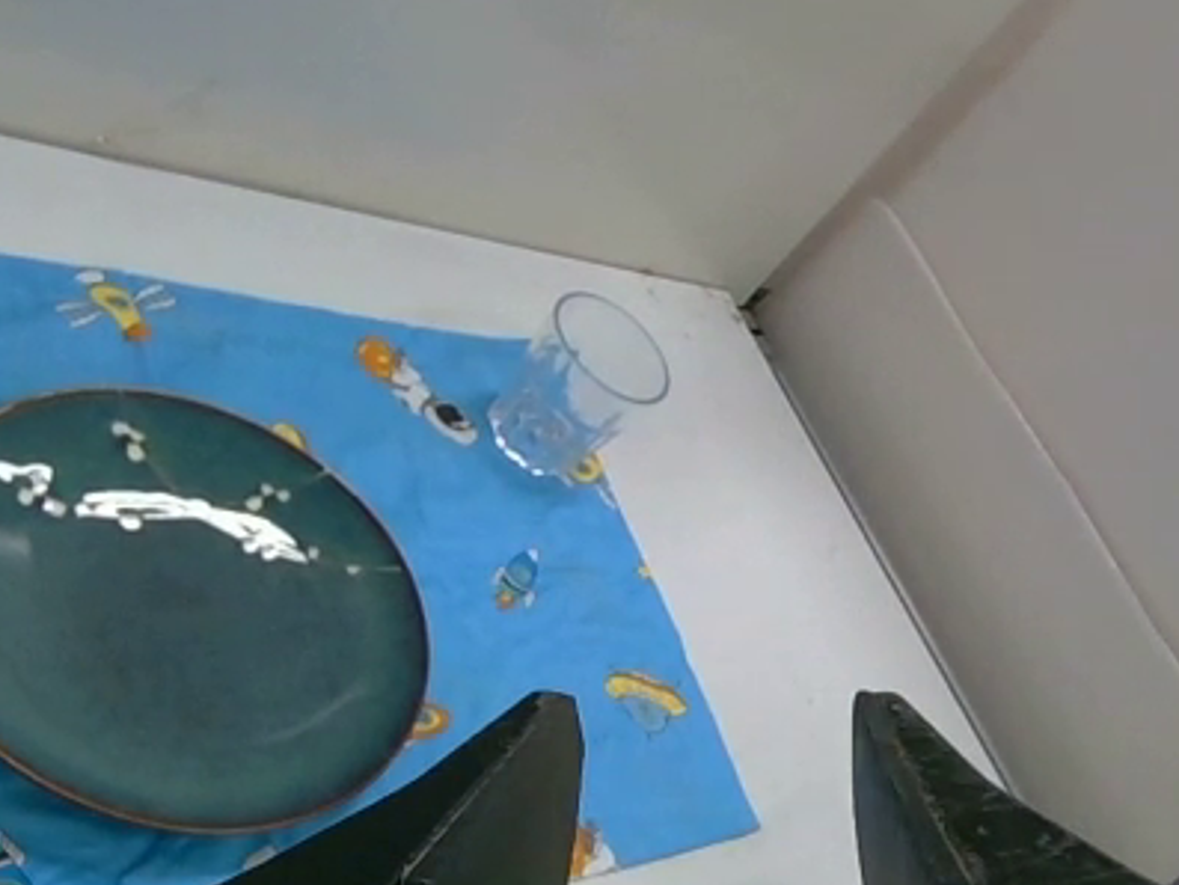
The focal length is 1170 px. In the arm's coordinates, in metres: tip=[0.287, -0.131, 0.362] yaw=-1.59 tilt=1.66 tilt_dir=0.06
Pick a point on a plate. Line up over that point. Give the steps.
Plate: pixel (147, 598)
Where the gripper would land: below the image
Gap right in the image ≈ -0.046 m
Gap up in the image ≈ 0.253 m
Image right, in the arm's axes = (cos(yaw), sin(yaw)) = (cos(-1.59), sin(-1.59)) = (-0.019, -1.000)
Image up, in the arm's axes = (-sin(yaw), cos(yaw)) = (1.000, -0.019)
Move = gap right × image right + gap up × image up = -0.046 × (-0.019, -1.000) + 0.253 × (1.000, -0.019) = (0.254, 0.041) m
New position = tip + move = (0.287, -0.131) + (0.254, 0.041) = (0.541, -0.090) m
Length of the move = √(0.254² + 0.041²) = 0.257 m
Lined up to begin with (within 0.02 m)? 0.257 ≥ 0.02, so no
